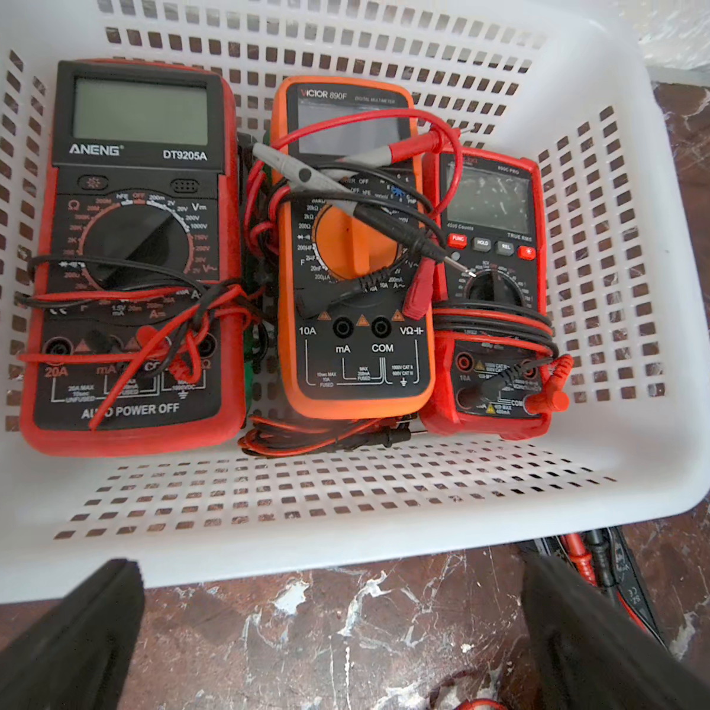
**If the centre marker had to be moved to sit on the orange-framed multimeter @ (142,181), should the marker go left or right?**
Left

**Answer true or false: in the wrist camera view, the gripper is to the right of the orange-framed multimeter.**
True

